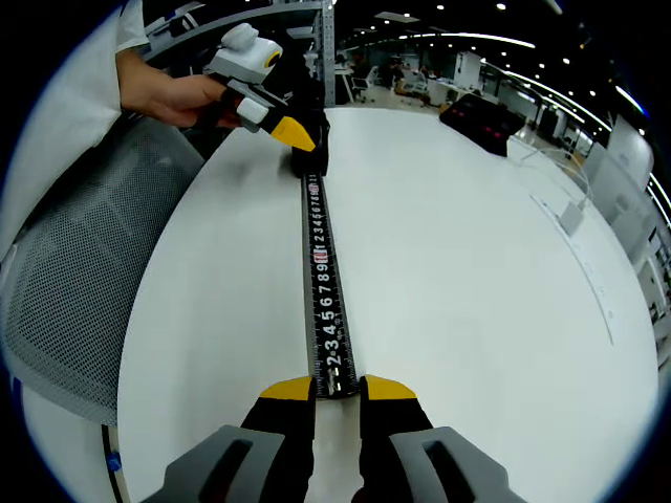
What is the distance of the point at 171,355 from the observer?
127 millimetres

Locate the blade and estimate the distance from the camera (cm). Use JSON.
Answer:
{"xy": [322, 284], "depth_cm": 15.6}

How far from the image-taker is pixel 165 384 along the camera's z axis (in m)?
0.113

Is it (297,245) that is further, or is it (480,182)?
(480,182)

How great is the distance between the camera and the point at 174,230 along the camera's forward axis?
20.5 centimetres

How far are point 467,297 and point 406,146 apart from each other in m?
0.265

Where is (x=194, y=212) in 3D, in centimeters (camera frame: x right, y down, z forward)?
(-17.2, -6.5, 22.2)

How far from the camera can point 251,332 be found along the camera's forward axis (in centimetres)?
14.3

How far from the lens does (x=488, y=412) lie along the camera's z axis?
0.341 ft

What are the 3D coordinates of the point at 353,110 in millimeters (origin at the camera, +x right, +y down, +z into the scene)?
(44, -424, 496)

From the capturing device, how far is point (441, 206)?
8.57 inches

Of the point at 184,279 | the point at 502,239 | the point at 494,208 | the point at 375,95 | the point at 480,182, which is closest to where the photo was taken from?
the point at 184,279

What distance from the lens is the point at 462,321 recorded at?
0.146 metres

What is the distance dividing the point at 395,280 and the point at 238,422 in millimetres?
153

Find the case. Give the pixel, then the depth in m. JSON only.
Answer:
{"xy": [309, 158], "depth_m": 0.241}

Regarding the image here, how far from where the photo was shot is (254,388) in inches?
4.75

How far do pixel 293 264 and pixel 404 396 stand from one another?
0.421 feet

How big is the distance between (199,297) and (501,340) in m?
0.247

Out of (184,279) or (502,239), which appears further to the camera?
(502,239)
